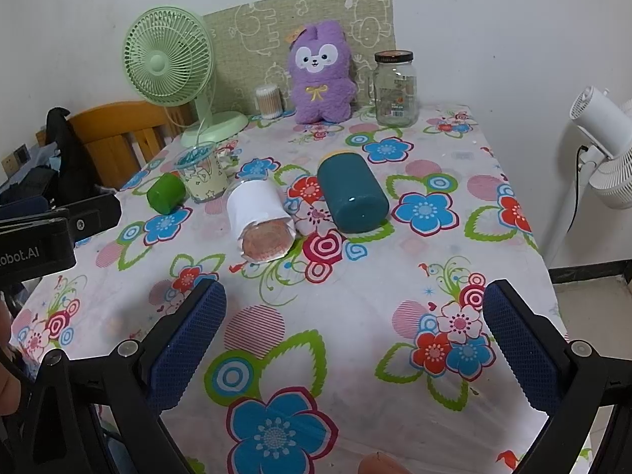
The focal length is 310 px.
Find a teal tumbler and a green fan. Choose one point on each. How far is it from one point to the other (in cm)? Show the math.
Teal tumbler: at (356, 201), depth ≈ 32.3 cm
Green fan: at (167, 44), depth ≈ 45.7 cm
Difference across the image ≈ 45.8 cm
Depth difference = 45.7 − 32.3 = 13.4 cm
Total distance = √(difference across the image² + depth difference²) = √(45.8² + 13.4²) = 47.7 cm
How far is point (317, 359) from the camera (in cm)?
22.5
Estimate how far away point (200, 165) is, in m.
0.399
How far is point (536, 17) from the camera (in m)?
0.531
